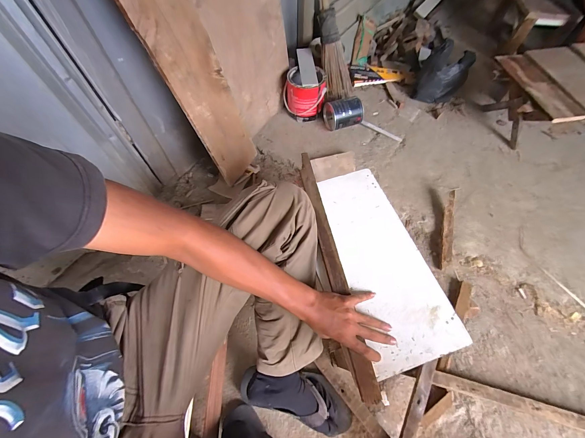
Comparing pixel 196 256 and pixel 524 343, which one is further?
pixel 524 343

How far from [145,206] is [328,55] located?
39.35 inches

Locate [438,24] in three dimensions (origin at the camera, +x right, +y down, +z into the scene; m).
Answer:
(0.829, -1.103, 1.472)

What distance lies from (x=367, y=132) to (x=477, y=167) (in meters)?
0.423

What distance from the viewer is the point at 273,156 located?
1026 mm

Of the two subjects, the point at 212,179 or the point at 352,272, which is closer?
the point at 352,272

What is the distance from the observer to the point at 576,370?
673 mm

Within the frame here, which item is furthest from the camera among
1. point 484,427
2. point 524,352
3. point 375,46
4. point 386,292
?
point 375,46

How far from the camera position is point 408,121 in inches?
42.52

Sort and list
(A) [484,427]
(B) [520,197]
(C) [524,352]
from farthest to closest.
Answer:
(B) [520,197] > (C) [524,352] > (A) [484,427]

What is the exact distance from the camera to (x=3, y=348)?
0.669 ft

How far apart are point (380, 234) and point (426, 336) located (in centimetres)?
21.0

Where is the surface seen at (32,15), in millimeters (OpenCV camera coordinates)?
(-509, -400, 508)

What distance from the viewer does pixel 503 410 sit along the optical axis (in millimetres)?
619

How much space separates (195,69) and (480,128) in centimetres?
111.5

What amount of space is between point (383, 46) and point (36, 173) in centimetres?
154.0

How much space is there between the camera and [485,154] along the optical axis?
0.996 metres

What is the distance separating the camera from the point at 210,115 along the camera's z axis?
76.4 cm

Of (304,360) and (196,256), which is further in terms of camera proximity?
(304,360)

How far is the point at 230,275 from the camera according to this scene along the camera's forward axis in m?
0.378

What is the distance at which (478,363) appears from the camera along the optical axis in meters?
0.670

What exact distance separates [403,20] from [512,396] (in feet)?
5.738

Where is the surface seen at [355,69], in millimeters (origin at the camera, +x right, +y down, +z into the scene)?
(291, -695, 1206)
